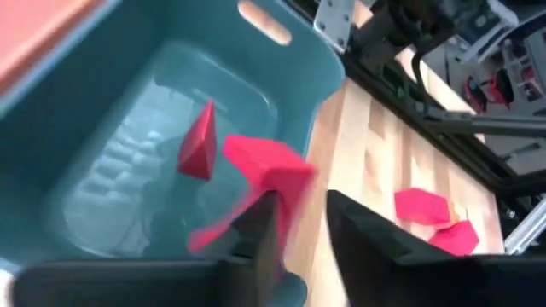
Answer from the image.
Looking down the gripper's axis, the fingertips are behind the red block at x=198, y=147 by 8 cm.
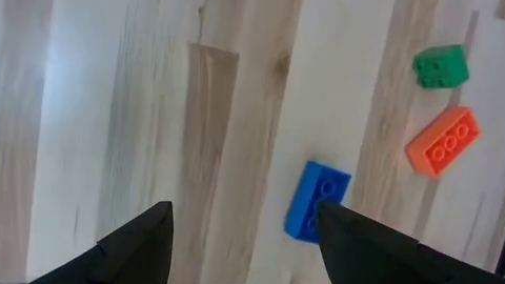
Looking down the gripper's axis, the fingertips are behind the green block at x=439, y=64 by 20 cm.
